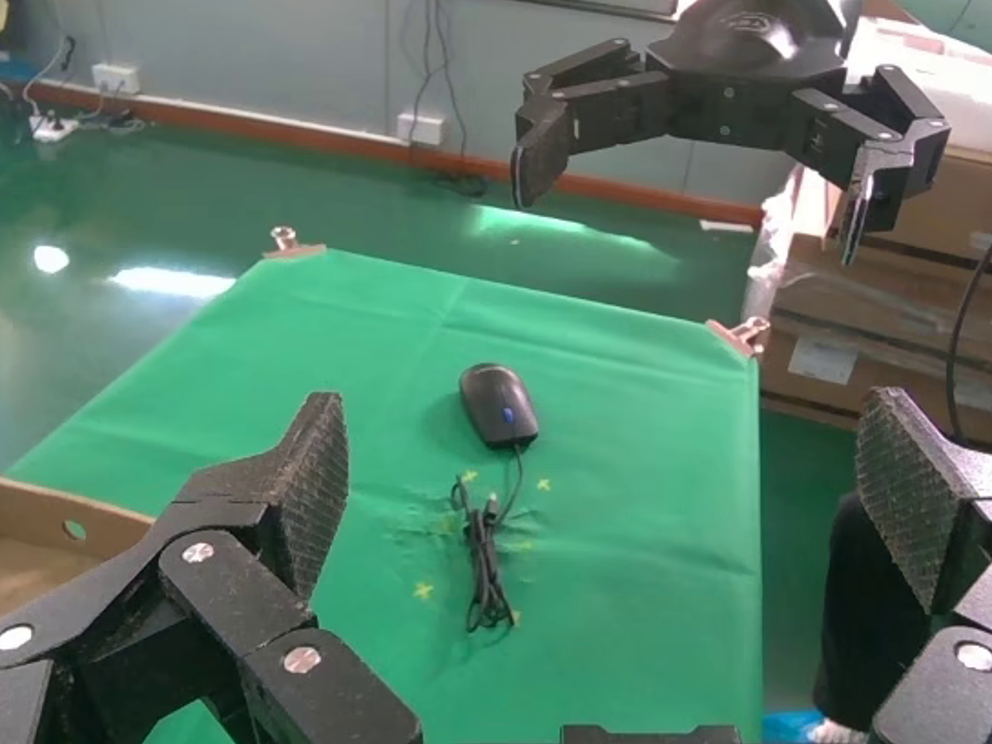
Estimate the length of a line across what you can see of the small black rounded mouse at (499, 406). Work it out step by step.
Real size ≈ 5.8 cm
Edge pixels: (468, 419), (528, 395)
Size in pixels = sqrt((528 - 468)^2 + (419 - 395)^2) = 65 px
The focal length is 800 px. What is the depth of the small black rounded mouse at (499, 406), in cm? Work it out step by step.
Depth = focal length * real size / size in pixels = 800 * 5.8 / 65 = 71.4 cm
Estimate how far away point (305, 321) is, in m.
0.84
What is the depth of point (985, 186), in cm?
160.6
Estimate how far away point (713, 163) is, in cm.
304.2
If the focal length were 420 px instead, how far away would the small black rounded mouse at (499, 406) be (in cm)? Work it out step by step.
Depth = focal length * real size / size in pixels = 420 * 5.8 / 65 = 37.5 cm
